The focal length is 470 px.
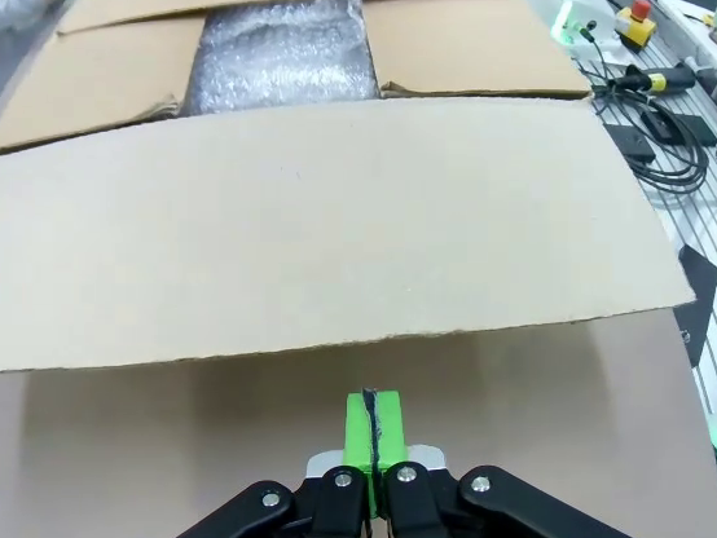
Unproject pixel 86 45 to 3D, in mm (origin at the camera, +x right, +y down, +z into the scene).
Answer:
(-185, -156, 258)

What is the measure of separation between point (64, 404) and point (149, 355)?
0.472 ft

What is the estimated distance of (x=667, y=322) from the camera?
0.903 feet

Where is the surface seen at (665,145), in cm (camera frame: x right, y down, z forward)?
(47.0, -19.3, 59.3)

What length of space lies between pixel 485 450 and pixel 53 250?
23.3cm

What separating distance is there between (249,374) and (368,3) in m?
0.256

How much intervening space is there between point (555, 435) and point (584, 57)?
690 millimetres

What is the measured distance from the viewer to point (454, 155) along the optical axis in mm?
203

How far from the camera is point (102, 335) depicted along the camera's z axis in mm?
150

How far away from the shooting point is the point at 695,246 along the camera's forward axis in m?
0.496

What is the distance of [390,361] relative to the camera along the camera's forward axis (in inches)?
10.13

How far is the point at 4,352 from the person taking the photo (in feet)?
0.471

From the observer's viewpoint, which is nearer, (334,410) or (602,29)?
(334,410)

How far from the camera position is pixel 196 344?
149 millimetres

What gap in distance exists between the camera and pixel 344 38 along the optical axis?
11.24 inches

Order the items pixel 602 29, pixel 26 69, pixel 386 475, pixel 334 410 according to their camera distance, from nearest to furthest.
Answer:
pixel 386 475, pixel 334 410, pixel 26 69, pixel 602 29

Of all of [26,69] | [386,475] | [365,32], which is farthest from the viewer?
[26,69]

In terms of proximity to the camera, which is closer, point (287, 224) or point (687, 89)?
point (287, 224)

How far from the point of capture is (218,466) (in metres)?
0.222

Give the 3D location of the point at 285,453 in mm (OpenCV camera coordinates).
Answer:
(-37, 95, 228)

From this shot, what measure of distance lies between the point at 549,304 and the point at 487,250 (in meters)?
0.032

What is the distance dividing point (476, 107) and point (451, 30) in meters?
0.084
